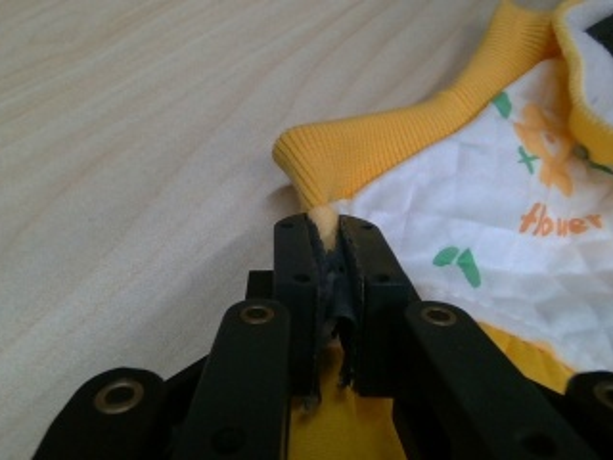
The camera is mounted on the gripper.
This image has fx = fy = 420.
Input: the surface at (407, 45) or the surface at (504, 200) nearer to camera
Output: the surface at (504, 200)
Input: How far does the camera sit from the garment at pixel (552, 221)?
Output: 10.5 cm
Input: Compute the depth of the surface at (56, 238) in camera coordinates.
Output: 11.2 cm
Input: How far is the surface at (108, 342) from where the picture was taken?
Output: 10.5 cm
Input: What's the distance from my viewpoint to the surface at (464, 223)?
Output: 10.1 cm
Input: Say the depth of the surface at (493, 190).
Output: 10.3 cm
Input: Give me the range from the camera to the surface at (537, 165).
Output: 10.9 cm
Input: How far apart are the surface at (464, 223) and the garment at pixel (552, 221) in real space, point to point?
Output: 2.4 cm
